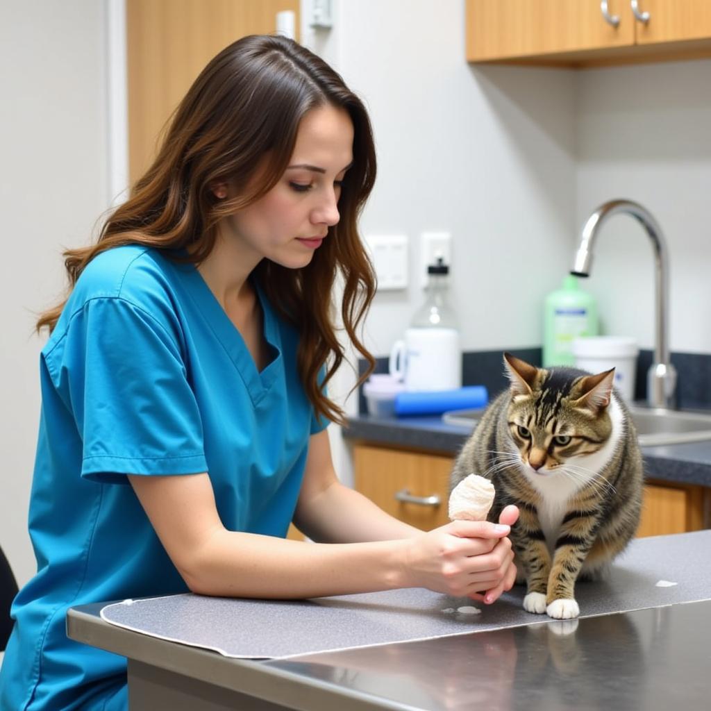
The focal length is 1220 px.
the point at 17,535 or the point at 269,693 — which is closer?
the point at 269,693

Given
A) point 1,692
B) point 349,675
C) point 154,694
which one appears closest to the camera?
point 349,675

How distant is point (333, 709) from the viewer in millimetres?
969

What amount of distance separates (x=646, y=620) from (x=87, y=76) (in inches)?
93.6

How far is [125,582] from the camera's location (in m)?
1.38

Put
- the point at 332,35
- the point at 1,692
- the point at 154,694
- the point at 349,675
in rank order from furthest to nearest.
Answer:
the point at 332,35, the point at 1,692, the point at 154,694, the point at 349,675

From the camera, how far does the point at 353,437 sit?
8.57 feet

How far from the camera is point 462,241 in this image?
284 cm

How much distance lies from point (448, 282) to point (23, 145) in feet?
3.66

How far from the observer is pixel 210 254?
1.47 metres

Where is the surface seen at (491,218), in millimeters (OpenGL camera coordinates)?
(325, 326, -2895)

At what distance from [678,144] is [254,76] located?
167cm

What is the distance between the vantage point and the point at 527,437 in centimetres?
126

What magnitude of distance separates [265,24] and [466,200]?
61cm

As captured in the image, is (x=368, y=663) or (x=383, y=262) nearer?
(x=368, y=663)

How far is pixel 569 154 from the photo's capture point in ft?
10.0

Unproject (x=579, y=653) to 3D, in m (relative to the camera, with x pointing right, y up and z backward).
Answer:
(0.20, -0.27, -1.09)

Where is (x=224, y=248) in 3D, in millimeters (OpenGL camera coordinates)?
(-161, 131, -1495)

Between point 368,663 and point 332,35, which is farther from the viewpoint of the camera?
point 332,35

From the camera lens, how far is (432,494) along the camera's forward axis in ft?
8.10

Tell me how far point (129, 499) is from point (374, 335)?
139 cm

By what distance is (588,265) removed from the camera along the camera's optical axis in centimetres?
250

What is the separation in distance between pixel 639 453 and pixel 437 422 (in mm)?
1144
